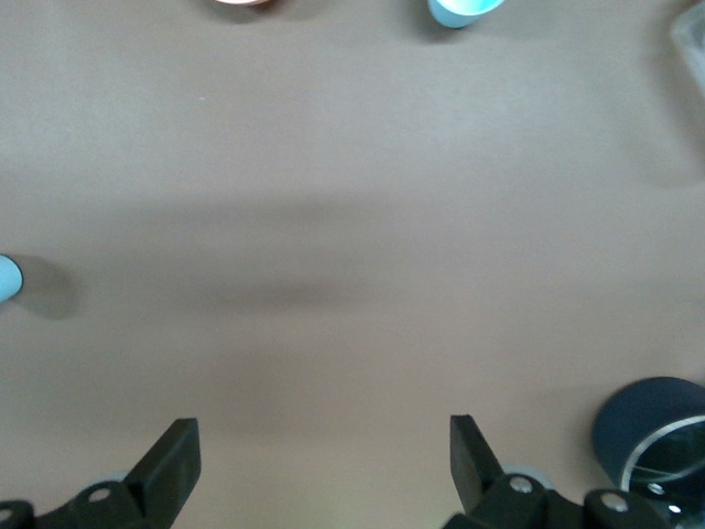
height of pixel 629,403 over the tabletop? about 2.8cm
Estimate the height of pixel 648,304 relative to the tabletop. about 0.0cm
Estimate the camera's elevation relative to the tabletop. about 49.2cm
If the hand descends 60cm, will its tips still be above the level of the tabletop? no
